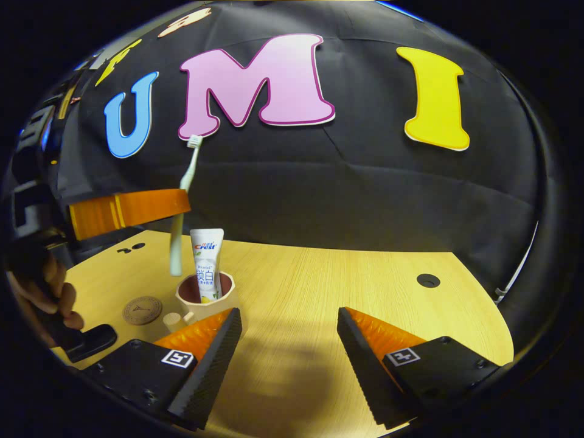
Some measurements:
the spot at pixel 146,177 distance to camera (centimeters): 49
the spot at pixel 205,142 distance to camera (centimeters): 41
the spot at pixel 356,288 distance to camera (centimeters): 33
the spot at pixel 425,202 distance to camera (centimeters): 38
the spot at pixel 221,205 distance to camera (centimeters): 50
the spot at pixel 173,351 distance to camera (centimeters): 6
